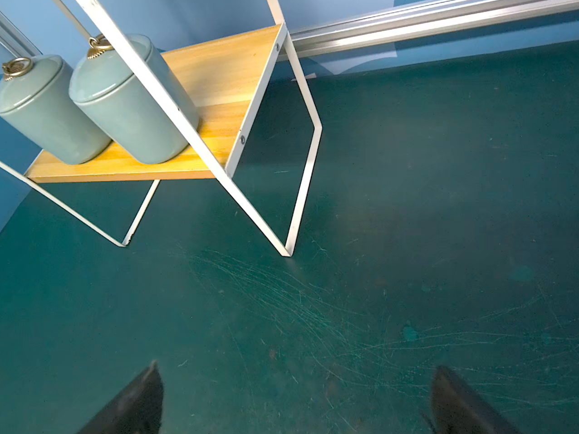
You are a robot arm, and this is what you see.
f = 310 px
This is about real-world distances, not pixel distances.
How much distance lies between the spot at pixel (279, 421) and the spot at pixel (547, 65), point to point? -> 511 millimetres
Please report the distance between the lens and the spot at pixel (436, 201). -> 351 millimetres
Give an estimate of the distance between the spot at pixel (358, 343) and the spot at pixel (515, 204). -> 213 millimetres
Need depth of the spot at pixel (358, 343) from the camera. -> 304 millimetres
From this vantage point, how far off is the spot at pixel (515, 204)? -> 320 millimetres
From where this photo was taken, how far away is the spot at pixel (89, 206)? -> 580 millimetres
